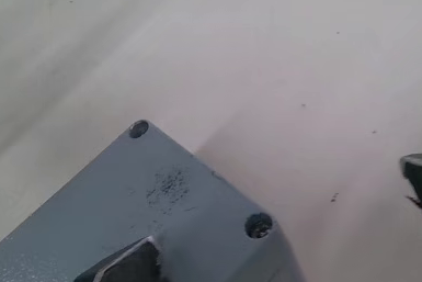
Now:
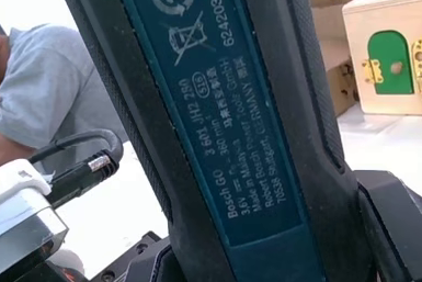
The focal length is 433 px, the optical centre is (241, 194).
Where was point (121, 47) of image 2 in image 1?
moved
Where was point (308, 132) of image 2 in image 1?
out of view
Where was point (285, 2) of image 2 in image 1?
moved
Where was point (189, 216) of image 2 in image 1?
moved
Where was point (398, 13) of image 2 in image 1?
out of view
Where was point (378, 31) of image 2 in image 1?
out of view
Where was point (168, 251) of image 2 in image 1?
on the gripper
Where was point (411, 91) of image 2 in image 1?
out of view
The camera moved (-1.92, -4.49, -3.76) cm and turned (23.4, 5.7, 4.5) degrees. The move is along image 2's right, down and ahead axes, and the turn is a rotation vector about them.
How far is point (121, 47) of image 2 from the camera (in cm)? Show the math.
In image 1: it moved, so can't triangulate
Depth ≈ 5.9 cm
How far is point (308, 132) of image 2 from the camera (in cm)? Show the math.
In image 1: out of view, so can't triangulate
Depth ≈ 6.3 cm
